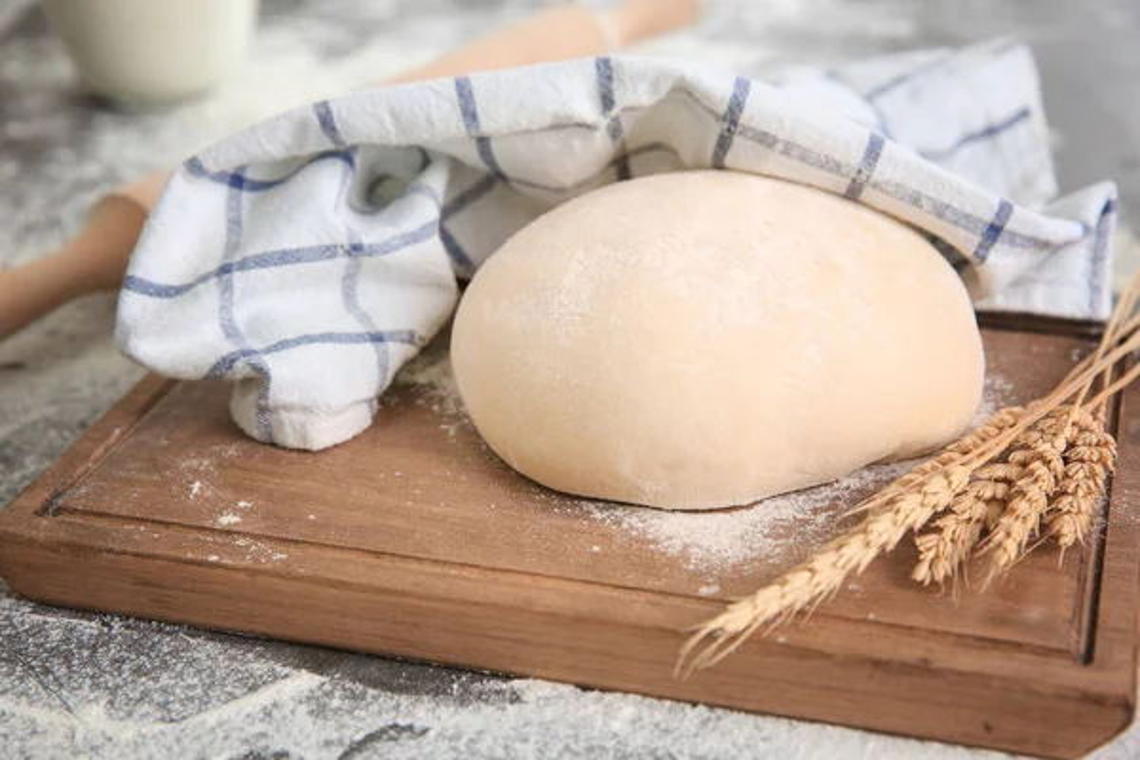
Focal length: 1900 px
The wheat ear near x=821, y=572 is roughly 1.3 cm across.
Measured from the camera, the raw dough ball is 63.8 cm away.
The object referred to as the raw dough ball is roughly 18.0 cm long.
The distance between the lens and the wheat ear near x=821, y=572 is 58.5 cm.
